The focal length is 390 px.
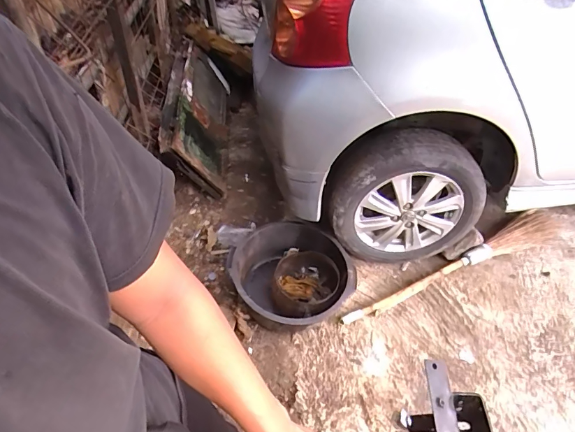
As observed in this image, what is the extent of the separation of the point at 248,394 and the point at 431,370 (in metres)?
0.260

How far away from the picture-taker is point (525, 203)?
1387 millimetres

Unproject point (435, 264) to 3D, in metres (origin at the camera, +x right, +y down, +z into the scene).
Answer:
(0.612, 0.201, 1.627)

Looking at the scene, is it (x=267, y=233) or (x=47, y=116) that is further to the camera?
(x=267, y=233)

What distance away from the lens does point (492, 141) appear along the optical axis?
4.663ft

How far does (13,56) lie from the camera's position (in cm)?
22.0

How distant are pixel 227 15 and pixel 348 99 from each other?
179.7 centimetres

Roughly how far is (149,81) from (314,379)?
1467 millimetres

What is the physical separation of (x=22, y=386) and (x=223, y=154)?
1714 millimetres

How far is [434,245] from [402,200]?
28.5 centimetres

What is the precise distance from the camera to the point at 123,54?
1.481 meters

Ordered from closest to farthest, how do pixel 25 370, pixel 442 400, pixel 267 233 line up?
pixel 25 370 < pixel 442 400 < pixel 267 233

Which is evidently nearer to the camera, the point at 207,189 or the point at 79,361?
the point at 79,361

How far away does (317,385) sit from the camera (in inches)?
51.57

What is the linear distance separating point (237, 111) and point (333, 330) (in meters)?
1.368

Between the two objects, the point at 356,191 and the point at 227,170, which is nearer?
the point at 356,191

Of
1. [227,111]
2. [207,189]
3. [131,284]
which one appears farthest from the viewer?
[227,111]

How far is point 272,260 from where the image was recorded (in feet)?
5.242

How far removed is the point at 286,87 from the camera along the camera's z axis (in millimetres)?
1202

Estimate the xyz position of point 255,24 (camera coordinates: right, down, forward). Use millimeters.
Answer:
(-202, -1209, 2484)

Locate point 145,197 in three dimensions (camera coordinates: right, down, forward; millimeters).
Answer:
(-126, -16, 349)

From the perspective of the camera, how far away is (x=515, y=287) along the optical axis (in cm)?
152.9

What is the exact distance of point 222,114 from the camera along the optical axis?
2.068 m
